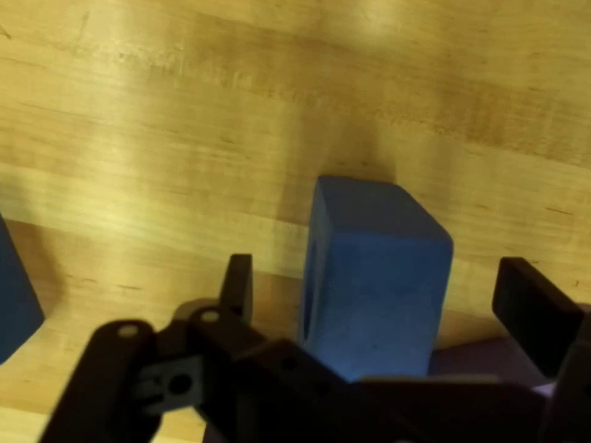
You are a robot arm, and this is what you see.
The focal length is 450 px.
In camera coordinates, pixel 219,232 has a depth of 8.4 inches.
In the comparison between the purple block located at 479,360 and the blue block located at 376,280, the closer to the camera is the blue block.
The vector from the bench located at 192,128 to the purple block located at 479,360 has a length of 6.7 inches.
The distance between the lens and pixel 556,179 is 8.0 inches.
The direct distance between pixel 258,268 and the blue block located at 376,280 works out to 3.7 inches.
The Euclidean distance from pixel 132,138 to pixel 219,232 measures 2.3 inches.
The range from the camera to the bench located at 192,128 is 7.8 inches.
